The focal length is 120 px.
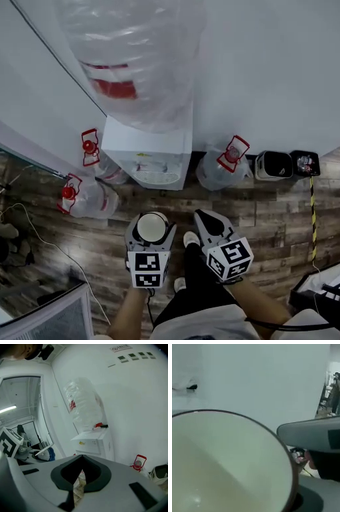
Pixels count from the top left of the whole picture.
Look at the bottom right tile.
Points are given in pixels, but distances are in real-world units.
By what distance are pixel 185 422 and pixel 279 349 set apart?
2.559ft

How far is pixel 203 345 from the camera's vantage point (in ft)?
1.333

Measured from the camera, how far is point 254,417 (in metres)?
0.789

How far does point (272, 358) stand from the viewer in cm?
67.5

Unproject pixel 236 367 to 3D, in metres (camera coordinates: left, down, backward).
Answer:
(0.082, -0.299, -0.554)

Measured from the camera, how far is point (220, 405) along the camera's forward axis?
1.958ft

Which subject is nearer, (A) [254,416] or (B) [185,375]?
(B) [185,375]

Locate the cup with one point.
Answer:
[207, 477]

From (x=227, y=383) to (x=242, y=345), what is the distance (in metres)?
0.203

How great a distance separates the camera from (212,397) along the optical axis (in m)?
0.548

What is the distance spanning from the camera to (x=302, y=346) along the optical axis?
80.4 centimetres

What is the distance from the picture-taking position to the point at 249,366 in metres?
0.602

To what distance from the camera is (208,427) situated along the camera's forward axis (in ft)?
0.304

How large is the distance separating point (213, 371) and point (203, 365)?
55mm

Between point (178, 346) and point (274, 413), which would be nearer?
point (178, 346)

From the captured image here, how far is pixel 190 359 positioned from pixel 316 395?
1248 millimetres

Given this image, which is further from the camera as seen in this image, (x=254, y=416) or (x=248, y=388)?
(x=254, y=416)

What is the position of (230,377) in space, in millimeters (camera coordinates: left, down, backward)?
(114, -248, -561)
